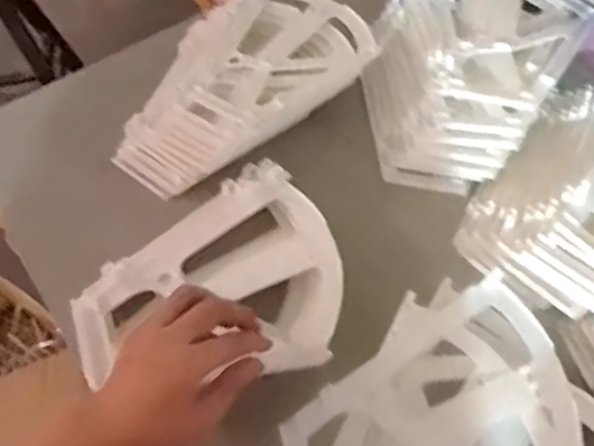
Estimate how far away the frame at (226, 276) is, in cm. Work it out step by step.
Edges: (70, 302), (342, 302)
Actual span ≈ 26.5 cm
Span in the image = 342 - 70 = 272 px
Focal length ≈ 620 px
Distance = focal length · actual span / span in the image = 620 · 26.5 / 272 = 60.4 cm
